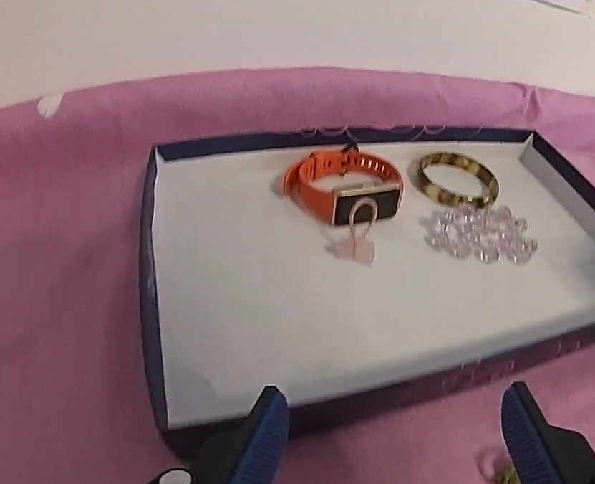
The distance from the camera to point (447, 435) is 16 centimeters.
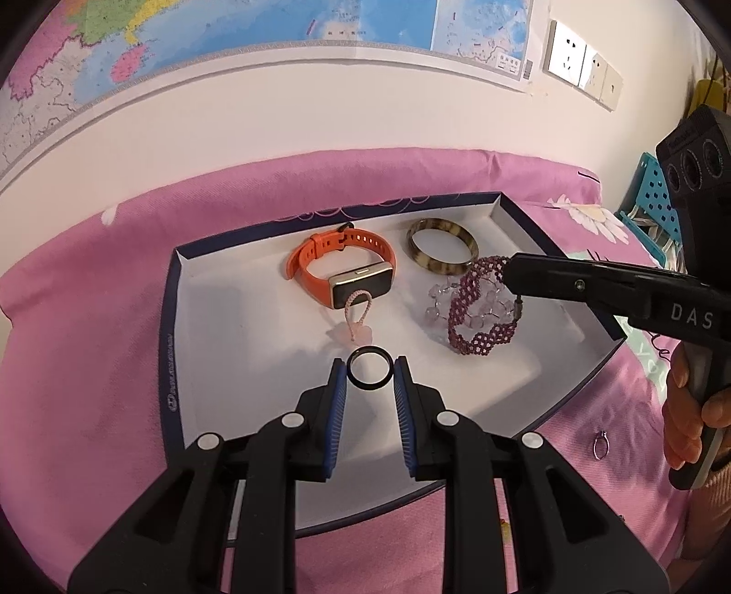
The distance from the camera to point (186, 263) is 17 centimeters.
